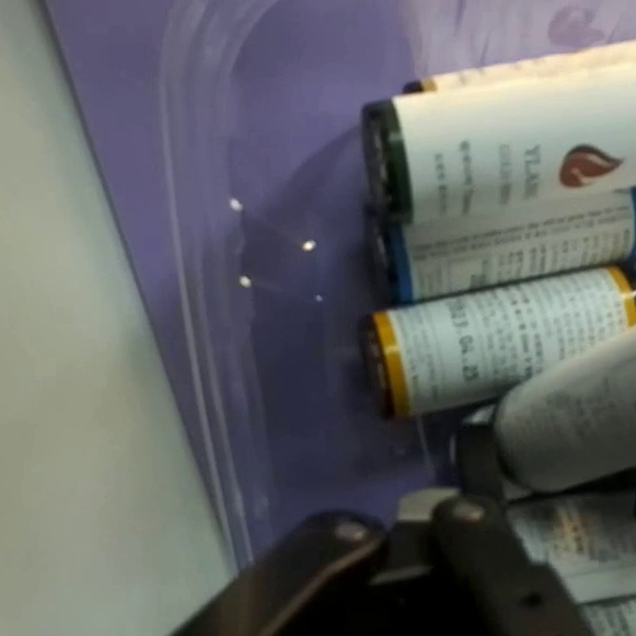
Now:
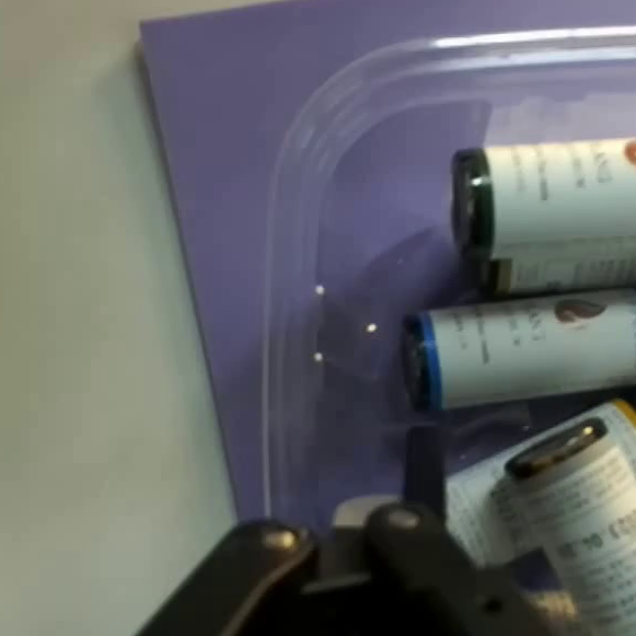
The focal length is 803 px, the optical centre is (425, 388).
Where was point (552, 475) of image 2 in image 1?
moved
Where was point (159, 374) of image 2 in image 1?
[72, 322]
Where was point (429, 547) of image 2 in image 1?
on the gripper
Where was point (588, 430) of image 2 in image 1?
moved
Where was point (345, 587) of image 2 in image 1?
on the gripper
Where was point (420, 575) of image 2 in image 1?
on the gripper
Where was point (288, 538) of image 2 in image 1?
on the gripper
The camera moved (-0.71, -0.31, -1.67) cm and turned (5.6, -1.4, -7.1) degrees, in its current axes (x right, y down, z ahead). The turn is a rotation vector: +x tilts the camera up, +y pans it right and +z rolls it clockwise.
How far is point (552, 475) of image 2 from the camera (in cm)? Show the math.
Same point in image 1: it moved, so can't triangulate
Estimated depth ≈ 16.5 cm
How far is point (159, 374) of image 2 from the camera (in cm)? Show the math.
Same point in image 1: (72, 322)
Lens distortion: small
With the camera's turn undone = (72, 322) rotated by (-5.6, 1.4, 7.1) degrees = (103, 360)
Parallax in x = 103 - 159 = -56 px
Pixels from centre = 103 - 425 = -322 px
Depth = (focal length × move right - pixels from centre × move ahead) / parallax = (803 × (-0.71) - (-322) × (-1.67)) / (-56) = (-570.13 - 537.74) / (-56) = -1107.87 / (-56) = 19.8 cm
